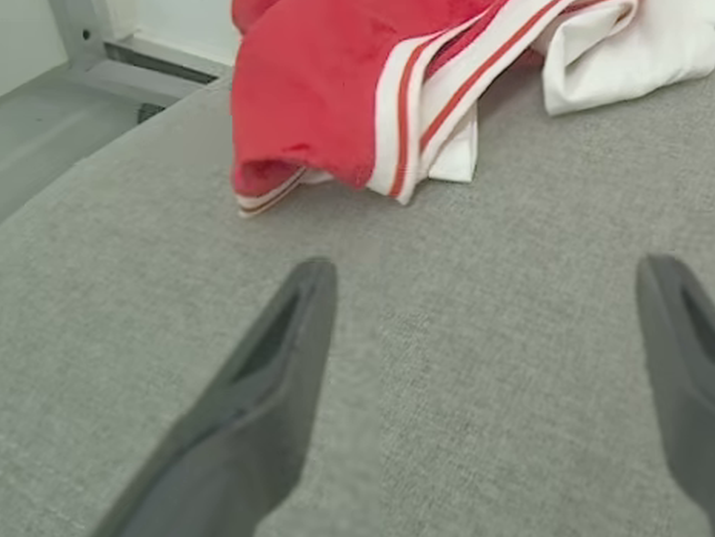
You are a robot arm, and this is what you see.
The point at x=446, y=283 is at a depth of 25.1 centimetres.
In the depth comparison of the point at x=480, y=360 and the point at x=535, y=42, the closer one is the point at x=480, y=360.
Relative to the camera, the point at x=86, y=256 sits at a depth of 29.4 centimetres.
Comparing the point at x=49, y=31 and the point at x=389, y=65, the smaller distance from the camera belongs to the point at x=389, y=65.
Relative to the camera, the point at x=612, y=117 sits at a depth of 30.5 centimetres.
